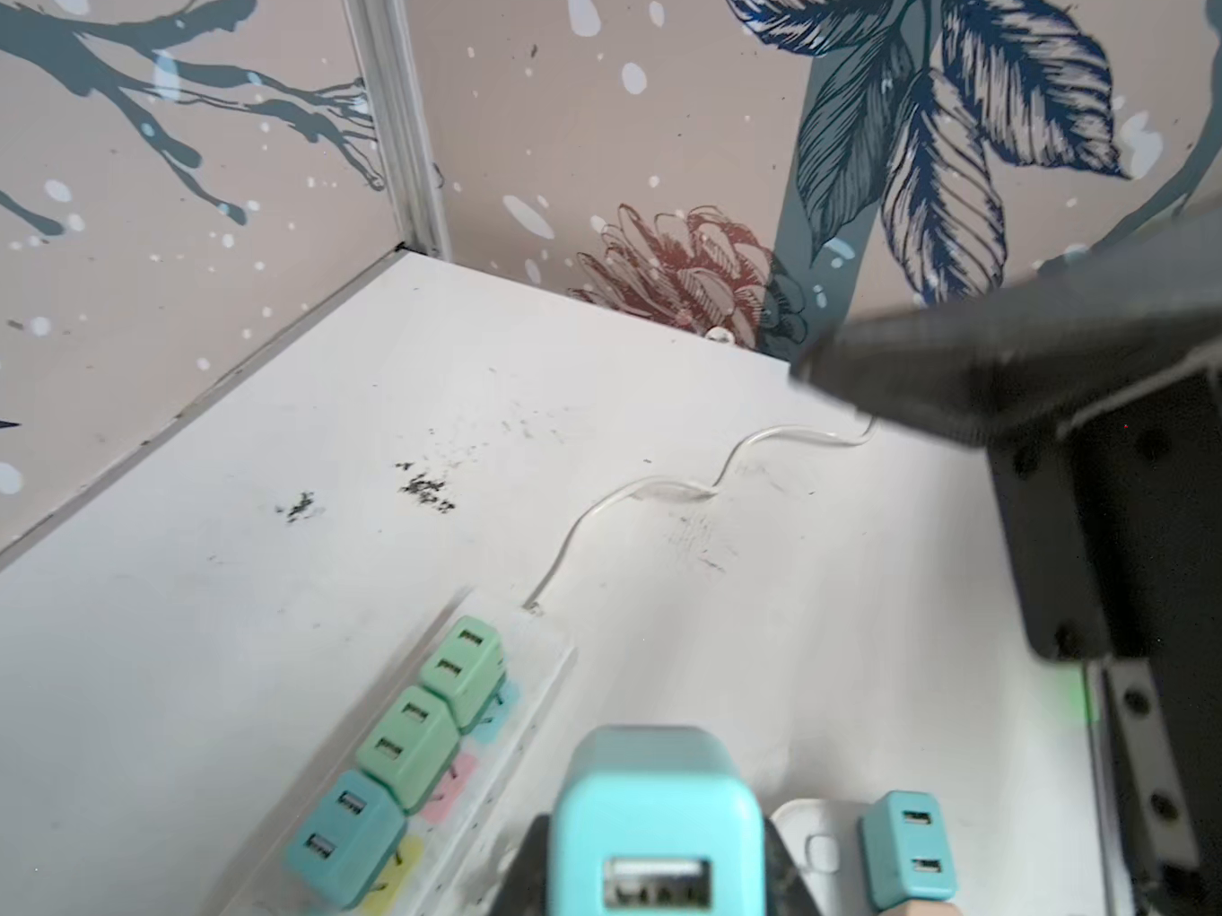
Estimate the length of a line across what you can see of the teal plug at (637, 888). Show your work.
Physical span ≈ 2.5 cm
Edge pixels: (547, 887), (764, 890)
Span in pixels = √((764 - 547)² + (890 - 887)²) = 217 px
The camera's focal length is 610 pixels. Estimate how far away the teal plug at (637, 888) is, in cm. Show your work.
Distance = focal length · physical span / span in pixels = 610 · 2.5 / 217 = 7.0 cm
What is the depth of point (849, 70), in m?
0.47
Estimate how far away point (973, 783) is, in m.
0.36
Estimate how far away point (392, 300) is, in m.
0.63
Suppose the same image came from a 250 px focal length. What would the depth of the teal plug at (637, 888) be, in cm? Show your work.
Distance = focal length · physical span / span in pixels = 250 · 2.5 / 217 = 2.9 cm
